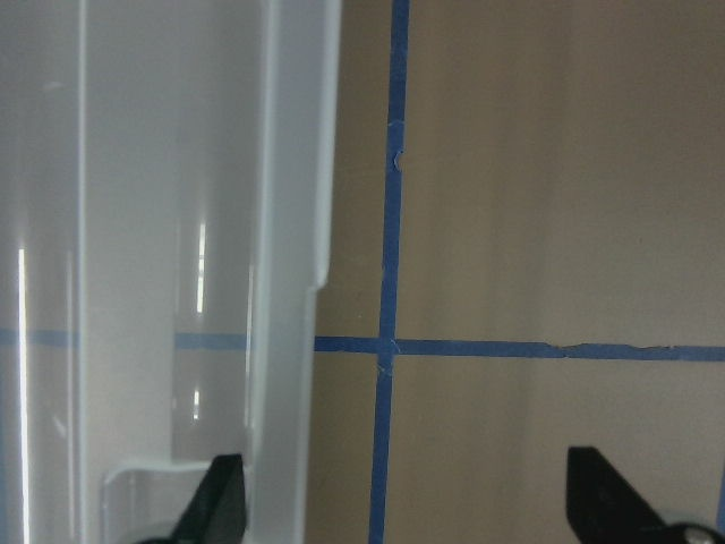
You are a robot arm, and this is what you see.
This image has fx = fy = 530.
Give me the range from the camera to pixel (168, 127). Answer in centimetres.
Its depth is about 30.6 centimetres.
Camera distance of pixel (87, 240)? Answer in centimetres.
Estimated at 31.2 centimetres.
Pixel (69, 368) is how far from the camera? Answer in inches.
Depth: 12.7 inches.
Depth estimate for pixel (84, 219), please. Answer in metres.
Approximately 0.310 metres.
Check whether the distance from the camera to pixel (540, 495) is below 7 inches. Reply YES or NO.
NO
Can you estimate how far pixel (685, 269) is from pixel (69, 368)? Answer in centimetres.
Roughly 39.1 centimetres in a straight line.
